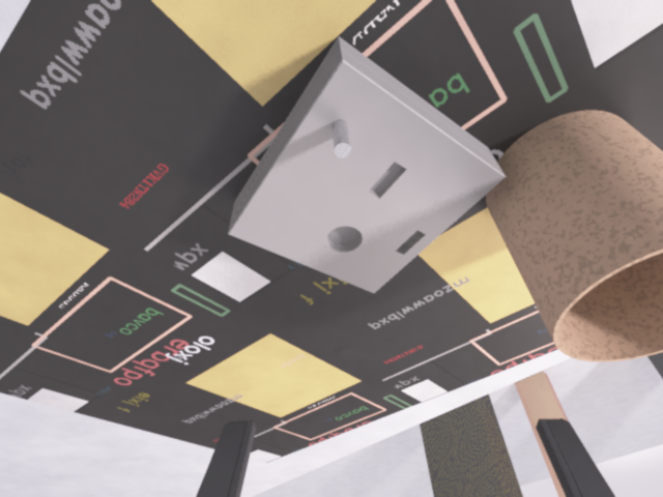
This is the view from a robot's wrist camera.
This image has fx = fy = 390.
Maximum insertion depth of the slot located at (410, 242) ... 0.6cm
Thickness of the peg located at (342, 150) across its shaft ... 0.7cm
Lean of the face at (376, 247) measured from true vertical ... 90°
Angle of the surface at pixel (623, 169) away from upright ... 0°
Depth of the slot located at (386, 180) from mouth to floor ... 0.4cm
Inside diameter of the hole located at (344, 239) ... 2.0cm
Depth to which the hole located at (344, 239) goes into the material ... 0.7cm
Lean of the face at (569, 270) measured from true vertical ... 0°
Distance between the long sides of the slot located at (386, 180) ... 0.8cm
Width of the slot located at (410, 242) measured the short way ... 0.6cm
